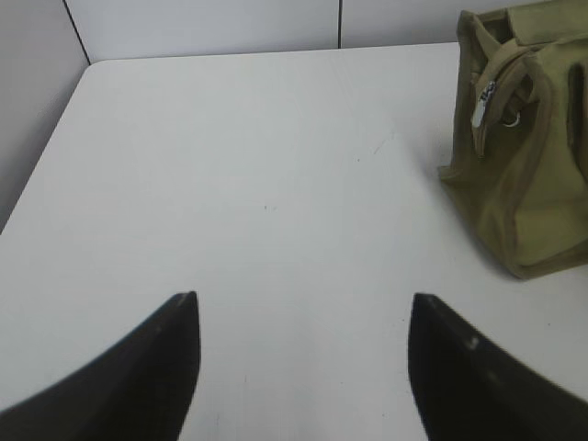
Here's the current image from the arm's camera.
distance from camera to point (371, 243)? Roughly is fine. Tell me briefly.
Somewhere near 441 mm.
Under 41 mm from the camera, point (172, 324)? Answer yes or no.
No.
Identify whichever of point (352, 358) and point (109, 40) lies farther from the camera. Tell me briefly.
Probably point (109, 40).
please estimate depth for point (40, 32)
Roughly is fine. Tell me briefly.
About 589 mm from the camera.
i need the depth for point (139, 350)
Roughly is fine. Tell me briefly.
Roughly 87 mm.
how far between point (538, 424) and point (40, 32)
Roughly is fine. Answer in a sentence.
That's roughly 686 mm.
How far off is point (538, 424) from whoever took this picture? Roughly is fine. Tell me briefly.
Looks like 65 mm.
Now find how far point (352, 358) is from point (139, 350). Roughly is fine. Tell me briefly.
Roughly 300 mm in a straight line.
